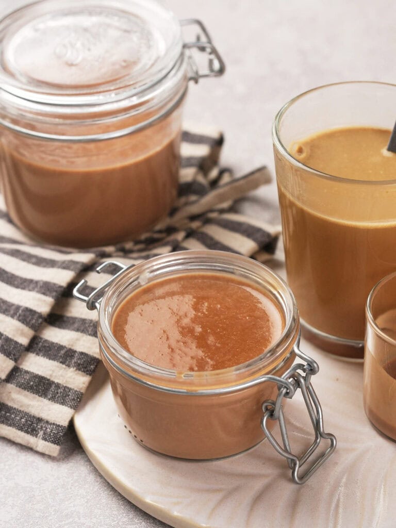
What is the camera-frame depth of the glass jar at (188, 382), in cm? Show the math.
Edge pixels: (73, 290), (332, 452)
Real size parallel to the image plane ≈ 13.0 cm
Apparent size = √((332 − 73)² + (452 − 290)²) = 305 px
Focal length ≈ 1230 px
Distance = focal length × real size / apparent size = 1230 × 13.0 / 305 = 52.4 cm
